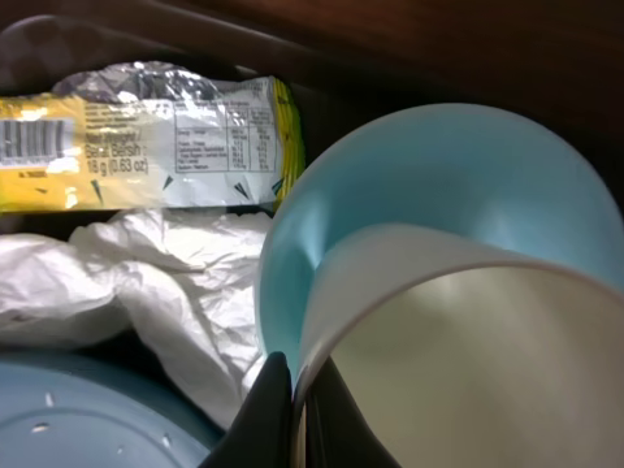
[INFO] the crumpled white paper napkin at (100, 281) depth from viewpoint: 14.6 cm
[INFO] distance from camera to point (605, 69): 18.2 cm
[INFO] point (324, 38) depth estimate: 17.0 cm
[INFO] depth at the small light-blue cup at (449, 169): 13.9 cm
